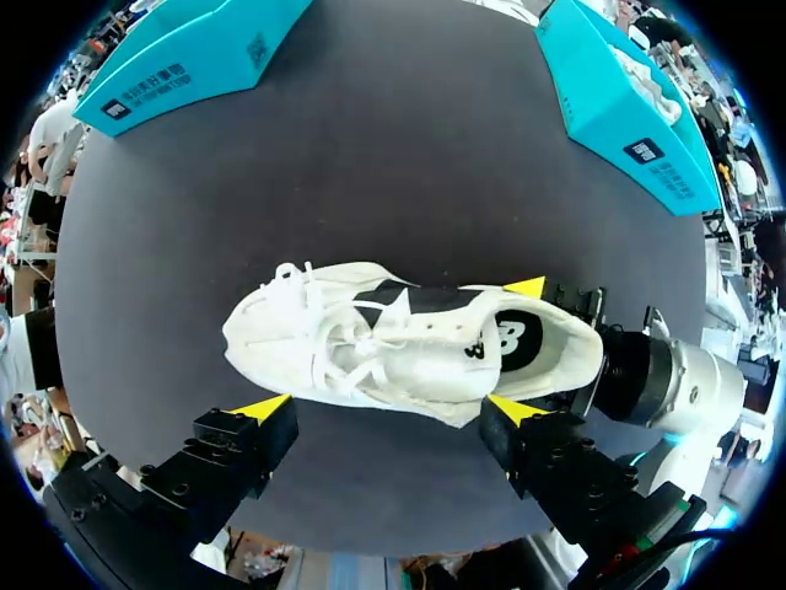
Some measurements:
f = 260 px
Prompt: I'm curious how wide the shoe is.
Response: 0.079 metres

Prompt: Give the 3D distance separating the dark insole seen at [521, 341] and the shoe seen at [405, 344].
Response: 0.119 metres

